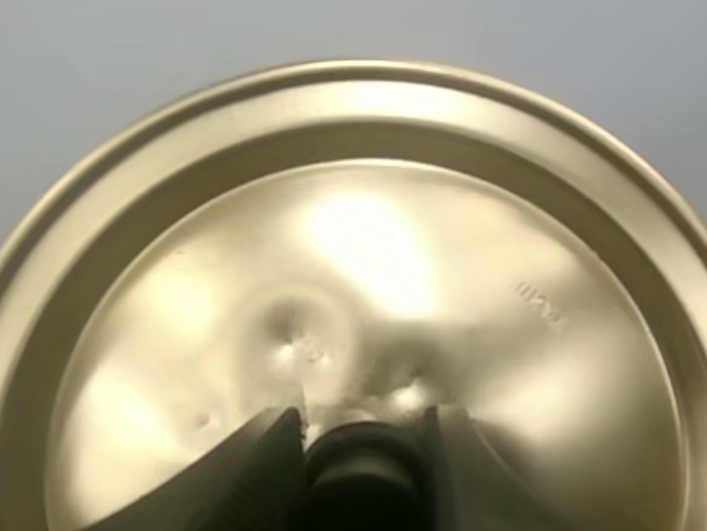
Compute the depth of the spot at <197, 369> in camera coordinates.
approximately 15.4 centimeters
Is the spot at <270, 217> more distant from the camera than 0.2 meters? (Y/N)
N
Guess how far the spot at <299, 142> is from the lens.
approximately 15.4 centimeters
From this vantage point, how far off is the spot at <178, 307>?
approximately 15.6 centimeters
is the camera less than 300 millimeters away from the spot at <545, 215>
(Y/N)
Y
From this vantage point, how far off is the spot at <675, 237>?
approximately 14.3 centimeters
